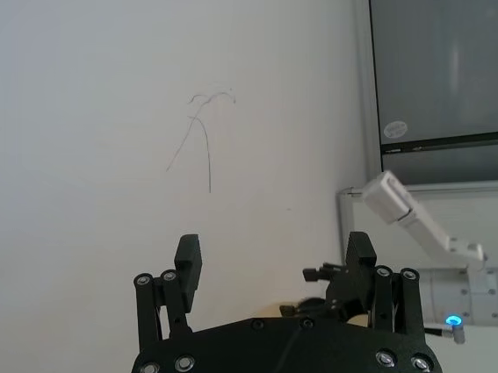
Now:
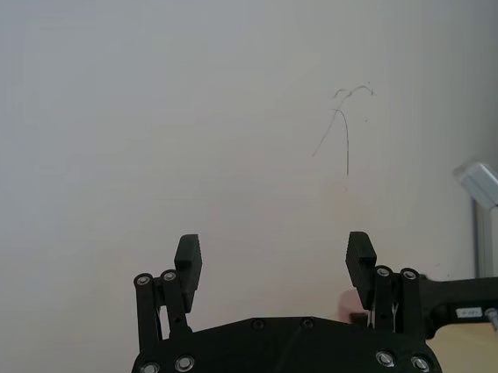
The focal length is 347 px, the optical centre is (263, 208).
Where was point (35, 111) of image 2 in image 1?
out of view
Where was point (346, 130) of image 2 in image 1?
[206, 140]
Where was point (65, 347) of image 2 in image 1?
out of view
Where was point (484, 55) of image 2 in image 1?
[340, 73]
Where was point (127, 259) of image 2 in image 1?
out of view
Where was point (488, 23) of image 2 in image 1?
[341, 44]
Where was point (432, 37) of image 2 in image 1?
[293, 48]
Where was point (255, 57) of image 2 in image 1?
[75, 42]
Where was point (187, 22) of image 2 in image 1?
out of view
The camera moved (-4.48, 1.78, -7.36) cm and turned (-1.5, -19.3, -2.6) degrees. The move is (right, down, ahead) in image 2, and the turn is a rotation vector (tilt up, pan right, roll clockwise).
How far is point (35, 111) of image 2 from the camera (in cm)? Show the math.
Same point in image 1: out of view, so can't triangulate
Depth by eye ≈ 30.0 cm
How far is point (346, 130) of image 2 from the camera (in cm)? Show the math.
Same point in image 1: (206, 140)
Lens distortion: small
Corrected for the turn = (206, 140) rotated by (1.5, 19.3, 2.6) degrees = (327, 130)
Parallax in x = 327 − 346 = -19 px
Pixels from centre = 327 − 263 = 64 px
Depth = (focal length × move right − pixels from centre × move ahead) ÷ parallax = (347 × (-4.48) − 64 × (-7.36)) ÷ (-19) = (-1554.56 − (-471.04)) ÷ (-19) = -1083.52 ÷ (-19) = 57.0 cm
